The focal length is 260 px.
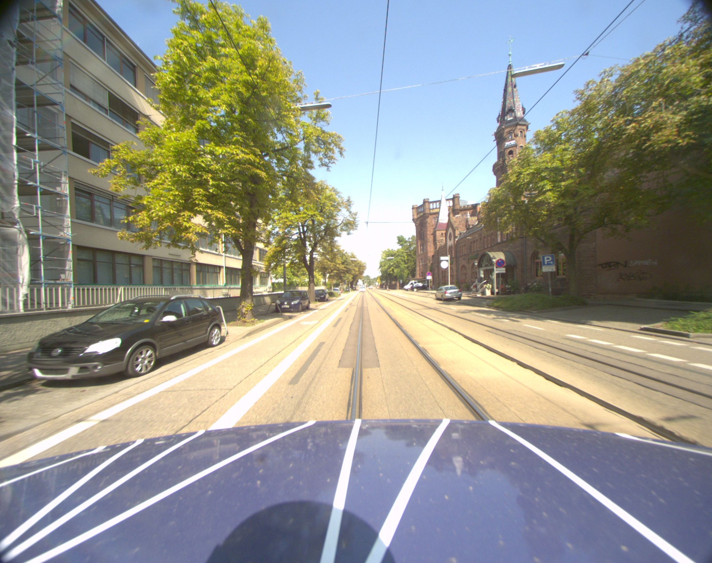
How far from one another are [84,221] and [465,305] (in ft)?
90.6

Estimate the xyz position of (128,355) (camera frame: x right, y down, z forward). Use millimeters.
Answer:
(-4175, 1370, 4812)

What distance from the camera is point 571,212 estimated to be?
12.6 m

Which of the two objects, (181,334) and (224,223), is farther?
(224,223)

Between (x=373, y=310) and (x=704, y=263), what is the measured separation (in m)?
19.6

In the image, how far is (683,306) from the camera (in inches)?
511

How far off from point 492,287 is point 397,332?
1970 centimetres

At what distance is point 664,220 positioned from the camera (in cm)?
1585

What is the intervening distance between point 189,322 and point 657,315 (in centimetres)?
1825

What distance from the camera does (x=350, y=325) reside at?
11.0 meters

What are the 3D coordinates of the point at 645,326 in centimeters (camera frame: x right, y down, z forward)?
(1010, 158, 891)

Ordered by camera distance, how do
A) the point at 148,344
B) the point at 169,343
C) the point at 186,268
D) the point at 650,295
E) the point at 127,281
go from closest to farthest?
the point at 148,344
the point at 169,343
the point at 650,295
the point at 127,281
the point at 186,268

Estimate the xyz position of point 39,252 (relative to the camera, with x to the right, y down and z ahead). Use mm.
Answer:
(-13179, -1199, 11069)

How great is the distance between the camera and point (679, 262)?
15.5 meters

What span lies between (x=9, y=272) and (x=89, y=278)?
9.19 meters

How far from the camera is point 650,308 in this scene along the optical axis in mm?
12993

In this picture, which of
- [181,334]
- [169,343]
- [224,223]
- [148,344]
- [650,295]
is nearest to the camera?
[148,344]

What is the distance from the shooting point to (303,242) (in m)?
25.7

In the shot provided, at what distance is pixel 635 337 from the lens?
25.5 ft

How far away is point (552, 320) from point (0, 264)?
22091 millimetres

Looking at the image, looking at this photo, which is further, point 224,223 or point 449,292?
point 449,292

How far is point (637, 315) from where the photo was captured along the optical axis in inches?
456

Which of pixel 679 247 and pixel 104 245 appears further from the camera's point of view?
pixel 104 245
